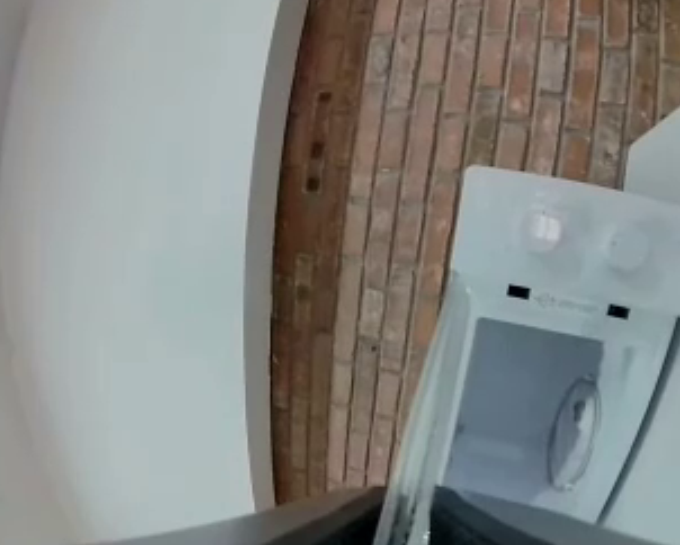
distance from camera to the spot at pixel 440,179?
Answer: 642 mm
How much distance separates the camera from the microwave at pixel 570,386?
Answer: 459 mm
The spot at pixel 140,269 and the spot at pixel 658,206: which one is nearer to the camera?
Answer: the spot at pixel 658,206
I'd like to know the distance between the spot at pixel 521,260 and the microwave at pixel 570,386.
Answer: 352 mm
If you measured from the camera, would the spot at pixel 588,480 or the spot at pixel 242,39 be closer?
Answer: the spot at pixel 588,480
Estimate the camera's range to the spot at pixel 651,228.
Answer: 223 mm
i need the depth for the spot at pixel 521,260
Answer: 270 mm
